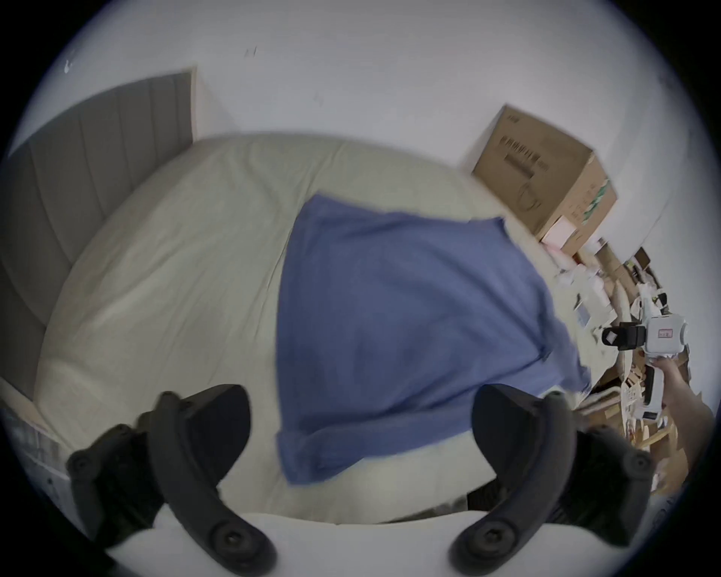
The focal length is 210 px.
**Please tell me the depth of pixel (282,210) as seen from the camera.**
14.7 inches

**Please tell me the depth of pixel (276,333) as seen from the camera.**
9.2 inches

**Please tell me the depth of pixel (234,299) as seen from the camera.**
9.6 inches

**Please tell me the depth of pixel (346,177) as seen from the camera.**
20.7 inches

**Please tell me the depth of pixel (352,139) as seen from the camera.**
33.0 inches

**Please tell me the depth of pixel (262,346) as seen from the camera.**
8.7 inches

